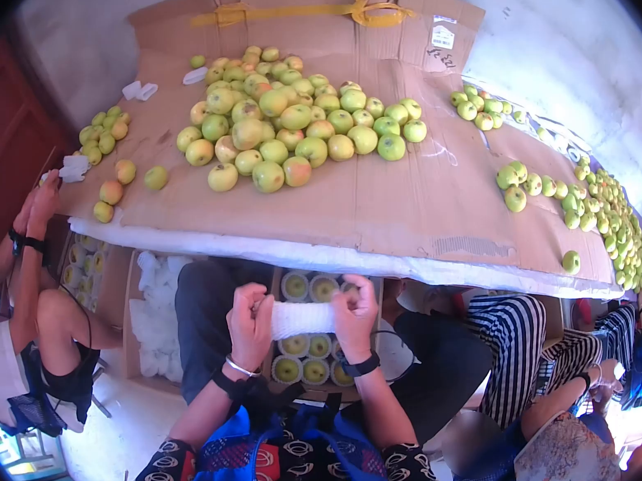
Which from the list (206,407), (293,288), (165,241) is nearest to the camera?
(206,407)

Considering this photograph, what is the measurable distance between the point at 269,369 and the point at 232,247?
1.153ft

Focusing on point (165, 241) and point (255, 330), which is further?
point (165, 241)

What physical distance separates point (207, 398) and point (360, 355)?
0.789 feet

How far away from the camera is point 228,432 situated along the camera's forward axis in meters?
0.254

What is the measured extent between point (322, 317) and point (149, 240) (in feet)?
1.266

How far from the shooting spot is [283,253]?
0.451 metres

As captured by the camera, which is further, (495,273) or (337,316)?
(495,273)

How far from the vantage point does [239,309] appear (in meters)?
0.304

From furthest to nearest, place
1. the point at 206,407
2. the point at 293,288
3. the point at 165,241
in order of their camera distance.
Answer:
1. the point at 293,288
2. the point at 165,241
3. the point at 206,407

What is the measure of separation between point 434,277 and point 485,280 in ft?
0.450

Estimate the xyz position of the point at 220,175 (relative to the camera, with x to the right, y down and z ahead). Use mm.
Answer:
(-196, -129, 455)

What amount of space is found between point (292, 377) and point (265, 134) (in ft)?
1.920

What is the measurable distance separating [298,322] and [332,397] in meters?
0.247

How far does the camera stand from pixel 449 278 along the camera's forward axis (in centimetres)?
44.4

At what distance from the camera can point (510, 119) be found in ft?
2.350

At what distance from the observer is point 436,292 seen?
82.9 centimetres

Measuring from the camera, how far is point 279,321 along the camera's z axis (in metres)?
0.341

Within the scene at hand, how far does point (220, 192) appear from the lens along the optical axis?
0.480m

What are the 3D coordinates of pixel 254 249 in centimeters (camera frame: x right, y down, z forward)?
(-12.0, 1.6, 44.9)

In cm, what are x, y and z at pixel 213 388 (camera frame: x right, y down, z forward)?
(-15.5, 21.3, 29.5)

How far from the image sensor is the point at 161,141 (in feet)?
1.787
